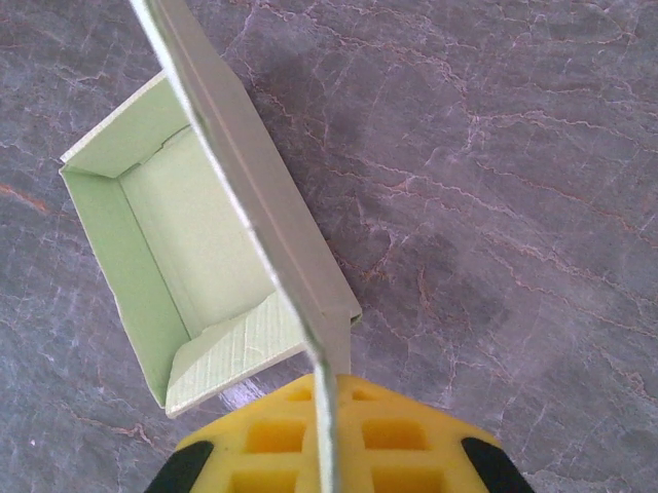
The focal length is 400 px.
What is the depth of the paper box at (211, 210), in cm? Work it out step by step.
Real size ≈ 11.1 cm
Endpoints: (101, 268), (286, 171)
Apparent size = √((286 − 101)² + (268 − 171)²) = 209 px
Depth = focal length × real size / apparent size = 400 × 11.1 / 209 = 21.2 cm
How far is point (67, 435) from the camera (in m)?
0.255
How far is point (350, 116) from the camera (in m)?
0.222
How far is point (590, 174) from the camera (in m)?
0.194
